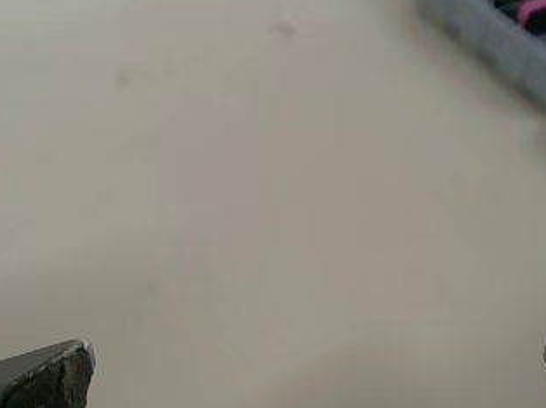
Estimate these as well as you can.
Need the closer of the point at <412, 23> and the point at <505, 120> to the camera.
[1] the point at <412, 23>
[2] the point at <505, 120>
2

What distance is there between the point at <520, 80> and the point at <407, 9>?
[1] 4cm
[2] 7cm
2

Estimate, in the real 3D scene, the distance from the point at <412, 23> to the point at <519, 9>.
[1] 2cm
[2] 3cm
[3] 4cm
[4] 7cm
3

What's the camera depth reading for the point at <520, 80>?
[1] 79cm
[2] 55cm
[3] 27cm
[4] 39cm
3

camera to the point at <519, 9> distance pls
[1] 71cm
[2] 45cm
[3] 29cm
3

